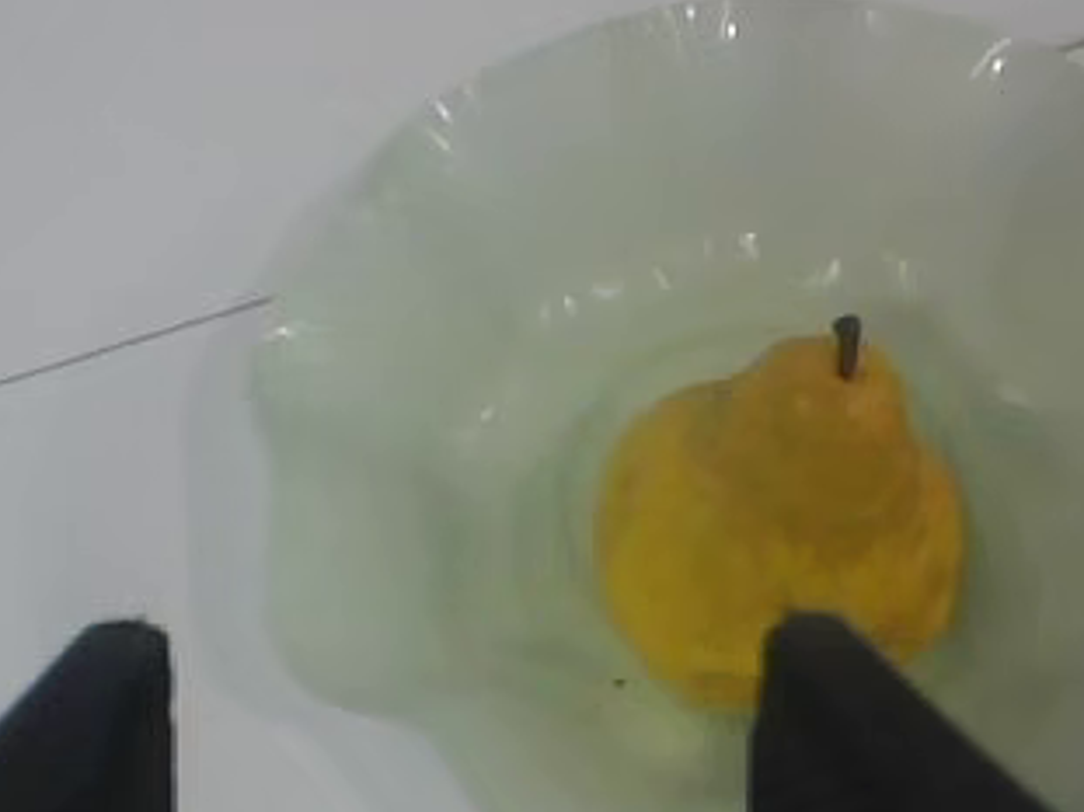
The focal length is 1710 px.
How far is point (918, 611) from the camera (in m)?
0.34
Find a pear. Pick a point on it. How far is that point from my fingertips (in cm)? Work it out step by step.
Where the fingertips would meet: at (459, 741), depth ≈ 12.0 cm
Pear: at (782, 527), depth ≈ 32.2 cm
Forward = object depth − fingertip depth = 32.2 − 12.0 = 20.2 cm
Right of the fingertips ≈ 6.5 cm
Down from the fingertips ≈ 1.3 cm
Total distance = √(forward² + right² + down²) = √(20.2² + 6.5² + 1.3²) = 21.3 cm
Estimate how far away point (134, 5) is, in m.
0.54
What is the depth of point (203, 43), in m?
0.53
